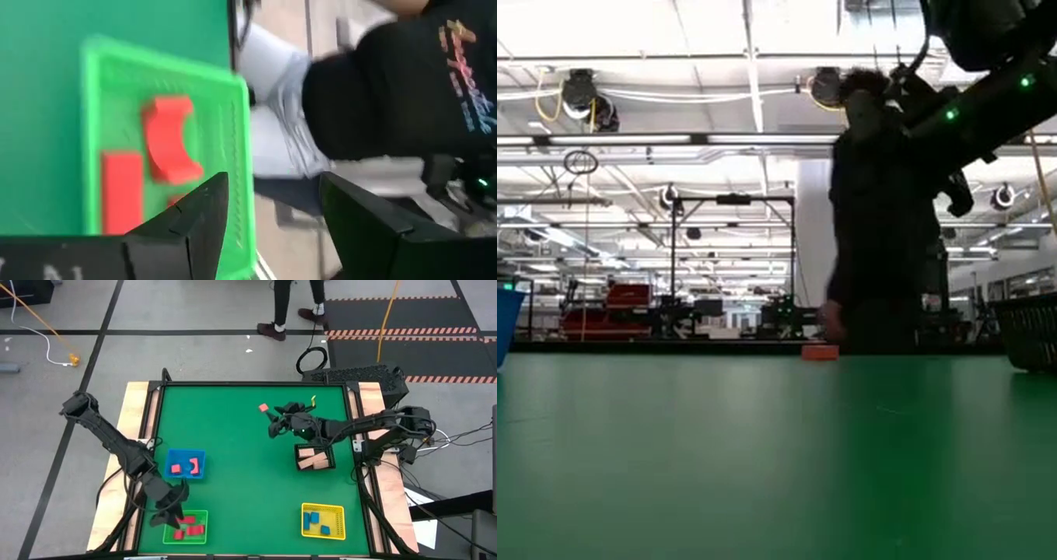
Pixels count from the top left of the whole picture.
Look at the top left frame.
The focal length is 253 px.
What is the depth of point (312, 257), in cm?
134.6
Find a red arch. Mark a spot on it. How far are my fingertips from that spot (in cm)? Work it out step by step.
Where the fingertips would meet: at (273, 186), depth ~ 11.0 cm
Red arch: at (169, 138), depth ~ 18.3 cm
Ahead = object depth - fingertip depth = 18.3 - 11.0 = 7.3 cm
Right of the fingertips ~ -6.9 cm
Down from the fingertips ~ -2.2 cm
Distance = sqrt(ahead**2 + right**2 + down**2) = sqrt(7.3**2 + (-6.9)**2 + (-2.2)**2) = 10.3 cm
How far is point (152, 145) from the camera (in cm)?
17.6
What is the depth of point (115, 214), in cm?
14.9
